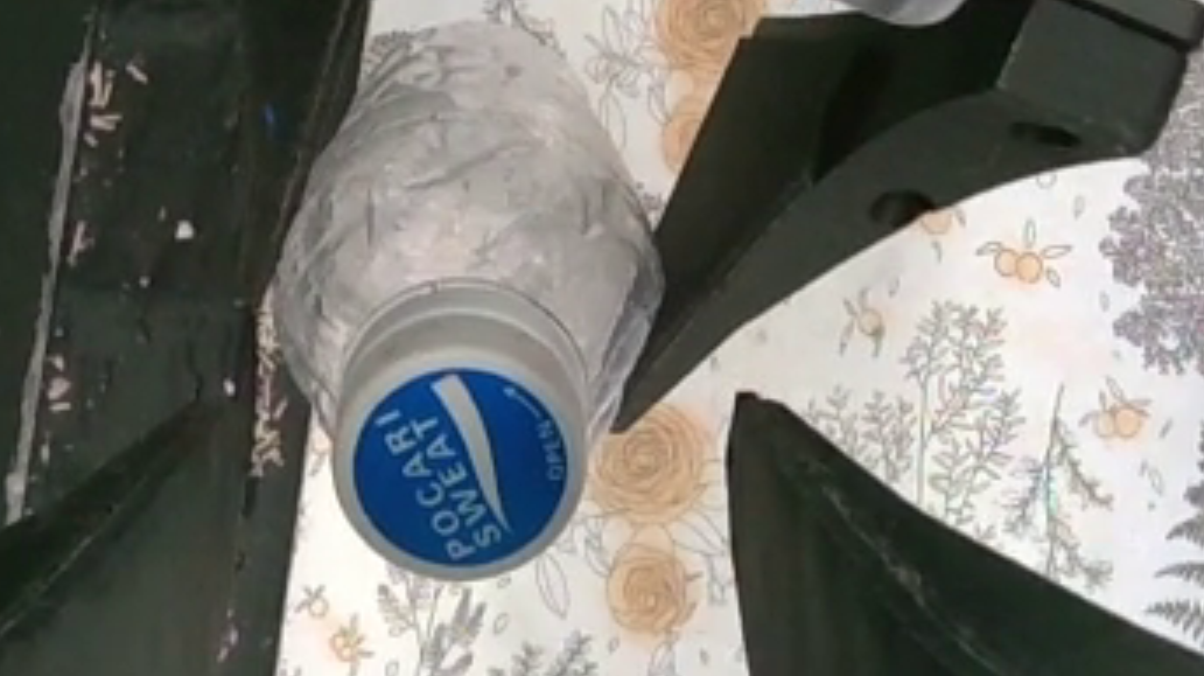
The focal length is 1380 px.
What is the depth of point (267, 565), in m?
0.438
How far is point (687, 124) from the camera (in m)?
0.458
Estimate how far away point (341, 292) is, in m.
0.193
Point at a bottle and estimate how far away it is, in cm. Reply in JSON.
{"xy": [470, 271], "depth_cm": 18.6}
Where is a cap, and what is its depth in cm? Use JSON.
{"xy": [463, 418], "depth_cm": 15.5}
